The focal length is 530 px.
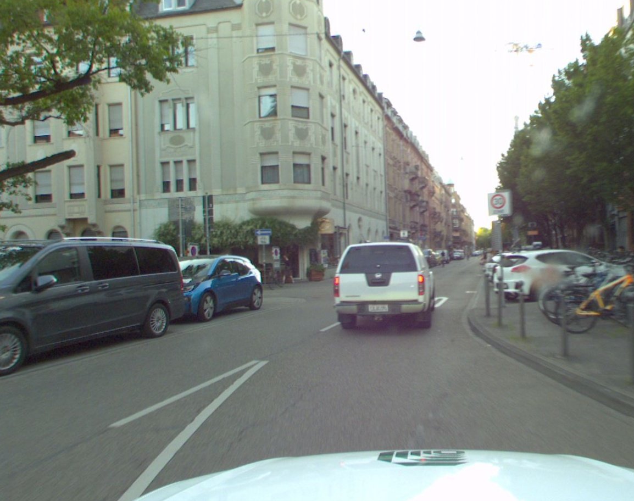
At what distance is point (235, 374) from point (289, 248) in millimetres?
23641

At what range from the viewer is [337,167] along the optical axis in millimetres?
37041

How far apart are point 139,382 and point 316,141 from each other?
2502 centimetres

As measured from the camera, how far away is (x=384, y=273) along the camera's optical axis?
9.76 m

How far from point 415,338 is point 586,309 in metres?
2.98

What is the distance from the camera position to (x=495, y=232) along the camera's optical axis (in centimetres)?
6832

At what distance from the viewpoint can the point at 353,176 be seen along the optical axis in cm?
4102

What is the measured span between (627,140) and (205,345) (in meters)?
17.4

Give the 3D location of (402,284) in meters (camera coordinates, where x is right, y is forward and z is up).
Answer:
(1.63, 9.68, -0.61)

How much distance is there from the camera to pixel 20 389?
7181 millimetres

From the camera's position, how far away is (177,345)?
10028 mm

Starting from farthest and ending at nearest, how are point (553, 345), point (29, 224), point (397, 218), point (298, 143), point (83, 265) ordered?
point (397, 218), point (29, 224), point (298, 143), point (83, 265), point (553, 345)

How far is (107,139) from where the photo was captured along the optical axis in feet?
113

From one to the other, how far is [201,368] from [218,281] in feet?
20.8

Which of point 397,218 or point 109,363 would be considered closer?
point 109,363

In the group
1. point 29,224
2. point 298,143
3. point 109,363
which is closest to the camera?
point 109,363

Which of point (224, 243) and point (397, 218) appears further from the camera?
point (397, 218)

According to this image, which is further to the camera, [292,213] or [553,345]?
[292,213]

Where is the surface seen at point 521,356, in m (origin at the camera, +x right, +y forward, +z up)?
(2.83, 6.98, -1.45)

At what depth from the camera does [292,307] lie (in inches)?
643

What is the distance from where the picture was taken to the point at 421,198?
3075 inches

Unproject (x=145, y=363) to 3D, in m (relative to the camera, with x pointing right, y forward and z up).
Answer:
(-2.42, 8.47, -1.64)

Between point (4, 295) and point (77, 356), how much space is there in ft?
5.96
